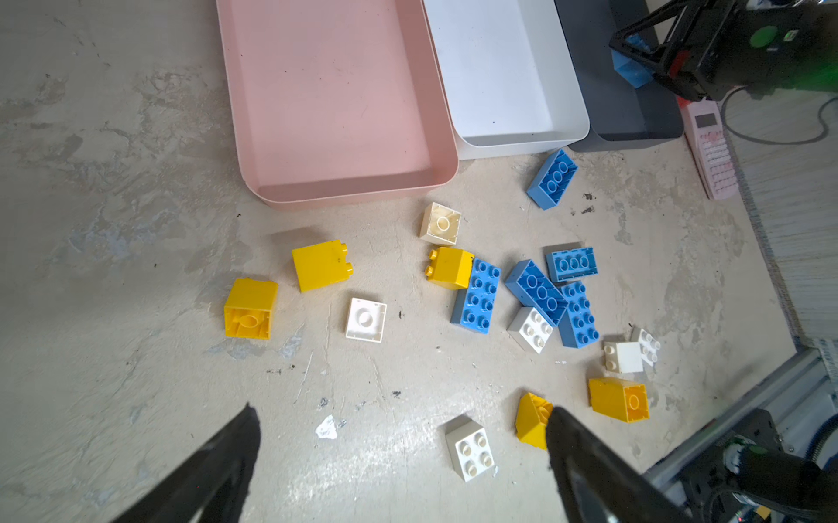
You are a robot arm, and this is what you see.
(1) Robot self-check: advance 400 mm in gripper direction; still short of the long blue lego located at (557, 171)? Format: JSON
Solution: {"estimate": false}
(2) The studs-up blue brick located at (475, 298), relative to the gripper: left side or right side? Format: JSON
Solution: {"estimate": "right"}
(3) If you want to line up with the long blue lego located at (557, 171), is it a left or a right move? Format: JSON
Solution: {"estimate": "right"}
(4) Tell me which way, left or right, the TCP should go for the yellow brick located at (248, 307). Format: JSON
Solution: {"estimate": "left"}
(5) Going 240 mm along the direction the fingers point: short of the yellow brick located at (248, 307) still? Format: JSON
Solution: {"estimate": false}
(6) How far off is the studs-up blue brick located at (475, 298) from whoever took this picture? Measure in mm. No need to be exact. Format: JSON
Solution: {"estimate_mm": 282}
